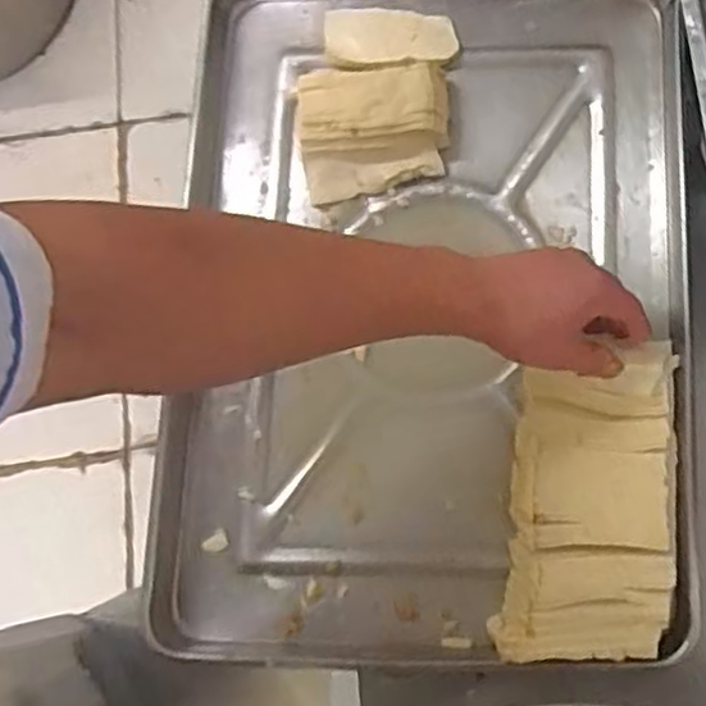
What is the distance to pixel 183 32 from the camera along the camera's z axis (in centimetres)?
159.4

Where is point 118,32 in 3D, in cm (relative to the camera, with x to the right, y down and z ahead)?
(-41.0, -58.6, 160.9)

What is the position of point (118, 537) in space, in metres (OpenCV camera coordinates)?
(-0.350, 0.284, 1.473)

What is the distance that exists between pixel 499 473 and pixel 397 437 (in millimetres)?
87

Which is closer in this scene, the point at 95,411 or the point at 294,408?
the point at 294,408

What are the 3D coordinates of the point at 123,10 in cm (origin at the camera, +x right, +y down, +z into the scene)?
(-40.3, -62.8, 161.3)

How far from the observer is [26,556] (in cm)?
148.6

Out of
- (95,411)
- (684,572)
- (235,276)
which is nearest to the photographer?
(235,276)

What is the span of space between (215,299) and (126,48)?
1302 millimetres

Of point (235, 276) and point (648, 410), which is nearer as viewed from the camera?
point (235, 276)

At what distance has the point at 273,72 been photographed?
0.774m

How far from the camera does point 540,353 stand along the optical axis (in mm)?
557

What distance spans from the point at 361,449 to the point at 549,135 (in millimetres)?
307

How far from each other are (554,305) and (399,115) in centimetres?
23.6

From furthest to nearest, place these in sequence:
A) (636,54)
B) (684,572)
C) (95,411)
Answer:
(95,411), (636,54), (684,572)

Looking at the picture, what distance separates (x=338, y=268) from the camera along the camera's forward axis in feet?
1.619

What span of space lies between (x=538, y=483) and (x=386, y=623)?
0.522 feet

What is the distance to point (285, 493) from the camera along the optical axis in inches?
28.13

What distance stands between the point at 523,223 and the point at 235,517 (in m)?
0.332

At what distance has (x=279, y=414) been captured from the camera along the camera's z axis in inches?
28.38

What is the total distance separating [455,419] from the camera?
69.2 cm

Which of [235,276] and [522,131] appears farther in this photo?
[522,131]

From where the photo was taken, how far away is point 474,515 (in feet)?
2.232
